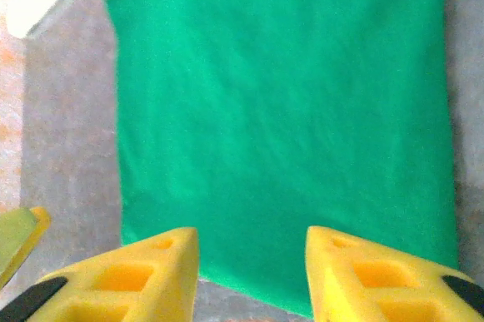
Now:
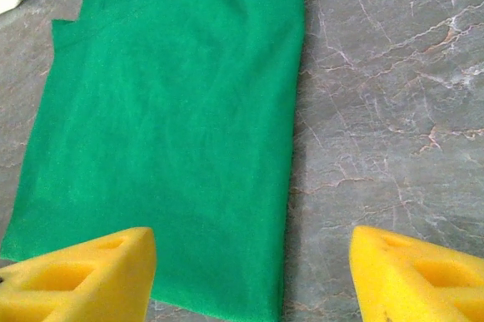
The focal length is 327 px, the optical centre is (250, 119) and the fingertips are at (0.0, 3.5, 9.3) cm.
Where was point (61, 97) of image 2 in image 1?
[135, 83]
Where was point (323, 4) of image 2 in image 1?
out of view
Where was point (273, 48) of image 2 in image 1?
out of view
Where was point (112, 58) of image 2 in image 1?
[177, 30]
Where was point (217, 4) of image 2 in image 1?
out of view
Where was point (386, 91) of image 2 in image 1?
out of view
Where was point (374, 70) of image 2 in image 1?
out of view
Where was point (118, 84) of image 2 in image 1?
[191, 61]
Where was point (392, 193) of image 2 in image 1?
out of view
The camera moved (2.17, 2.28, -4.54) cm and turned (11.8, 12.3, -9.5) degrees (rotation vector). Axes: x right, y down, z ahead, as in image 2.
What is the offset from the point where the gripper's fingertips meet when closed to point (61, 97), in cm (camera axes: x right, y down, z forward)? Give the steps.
Same point in image 1: (135, 83)
Lens distortion: small
Without the rotation = (135, 83) rotated by (-11.8, -12.3, 9.5) degrees = (53, 124)
Parallax in y = 124 - 97 = 27 px
Pixels from centre = 124 - 119 = 5 px
Depth = (focal length * move down - pixels from centre * move ahead) / parallax = (327 * 2.28 - 5 * (-4.54)) / 27 = (745.56 - (-22.7)) / 27 = 768.26 / 27 = 28.5 cm
Right of the camera ≈ -16.7 cm
Down from the camera ≈ -1.9 cm
From the fingertips = (right, down, depth) - fingertips = (-16.7, -1.9, 28.5) - (0.0, 3.5, 9.3) = (-16.7, -5.4, 19.2) cm
Between the fingers? no
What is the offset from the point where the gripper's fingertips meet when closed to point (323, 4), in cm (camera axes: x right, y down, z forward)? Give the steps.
Same point in image 1: out of view, so can't triangulate
Depth by eye ≈ 20.0 cm
Right of the camera = (x - centre x) * depth / focal length = (323 - 250) * 20.0 / 327 = 4.5 cm
Down from the camera = (y - centre y) * depth / focal length = (4 - 119) * 20.0 / 327 = -7.0 cm
From the fingertips = (right, down, depth) - fingertips = (4.5, -7.0, 20.0) - (0.0, 3.5, 9.3) = (4.5, -10.5, 10.7) cm
Between the fingers? no
